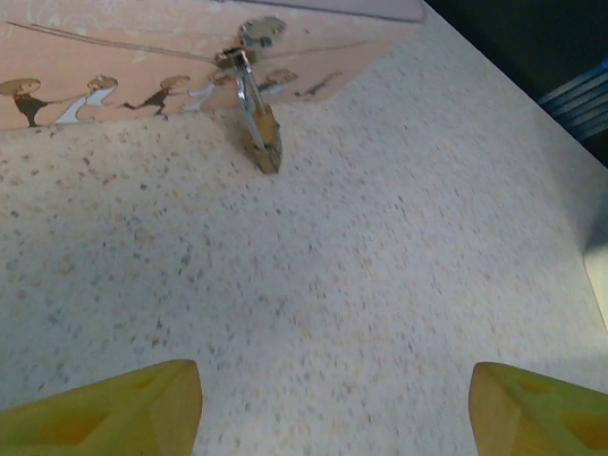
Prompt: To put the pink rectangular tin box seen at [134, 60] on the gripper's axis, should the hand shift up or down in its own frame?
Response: up

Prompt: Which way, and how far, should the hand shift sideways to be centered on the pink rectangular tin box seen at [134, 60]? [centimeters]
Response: 7.6 cm left

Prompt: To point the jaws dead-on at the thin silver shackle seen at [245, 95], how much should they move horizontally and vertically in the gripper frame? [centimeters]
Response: 4.1 cm left, then 3.3 cm up

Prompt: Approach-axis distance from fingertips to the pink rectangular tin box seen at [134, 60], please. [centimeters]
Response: 10.5 cm

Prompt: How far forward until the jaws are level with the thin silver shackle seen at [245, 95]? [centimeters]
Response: 13.8 cm

